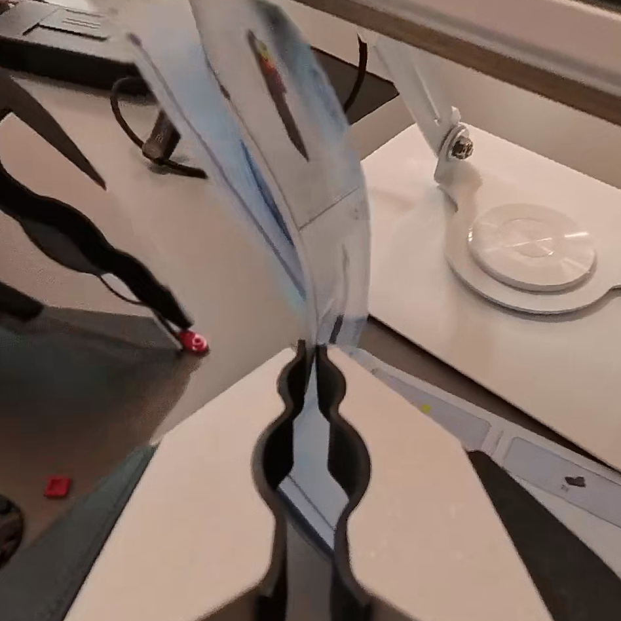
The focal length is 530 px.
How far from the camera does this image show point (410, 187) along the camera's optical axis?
31.7 centimetres

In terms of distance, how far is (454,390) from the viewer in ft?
0.743

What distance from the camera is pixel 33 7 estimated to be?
0.429 m

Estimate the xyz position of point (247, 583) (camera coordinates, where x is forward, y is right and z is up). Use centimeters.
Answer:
(6.5, -0.8, -3.7)

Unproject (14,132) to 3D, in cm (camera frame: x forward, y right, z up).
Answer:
(20.5, -10.7, 6.0)

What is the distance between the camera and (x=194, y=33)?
5.52 inches

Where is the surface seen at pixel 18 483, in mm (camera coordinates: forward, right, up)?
(197, -114, -70)

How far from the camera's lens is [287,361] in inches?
4.73

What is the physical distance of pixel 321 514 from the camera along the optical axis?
0.611ft

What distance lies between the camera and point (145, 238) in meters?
0.293

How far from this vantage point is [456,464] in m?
0.088

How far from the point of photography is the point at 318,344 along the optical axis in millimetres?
143
